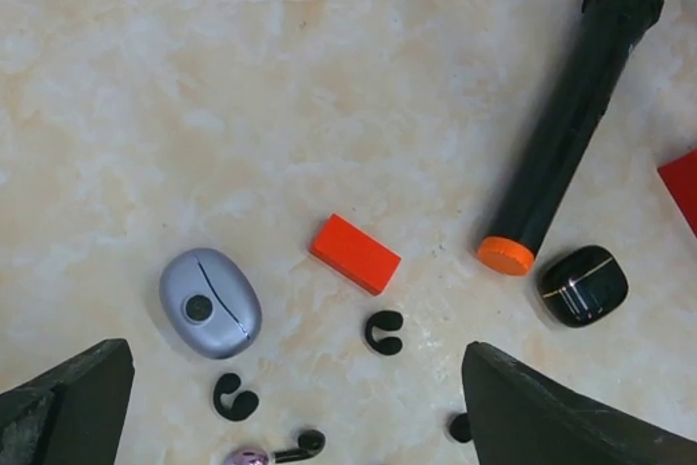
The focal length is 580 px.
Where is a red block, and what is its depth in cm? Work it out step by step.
Position in the image: (343, 246)
Edge pixels: (319, 231), (390, 279)
Size in pixels = √((390 − 319)² + (279 − 231)²) = 86 px
Real size ≈ 5.1 cm
Distance from the camera = focal length × real size ÷ size in pixels = 580 × 5.1 ÷ 86 = 34.4 cm
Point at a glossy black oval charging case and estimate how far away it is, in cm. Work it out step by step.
Position in the image: (584, 283)
Edge pixels: (548, 308), (619, 265)
Size in pixels = √((619 − 548)² + (308 − 265)²) = 83 px
Real size ≈ 5.2 cm
Distance from the camera = focal length × real size ÷ size in pixels = 580 × 5.2 ÷ 83 = 36.3 cm
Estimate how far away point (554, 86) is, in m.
0.38
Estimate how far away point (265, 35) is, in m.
0.38
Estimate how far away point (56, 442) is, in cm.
10.4
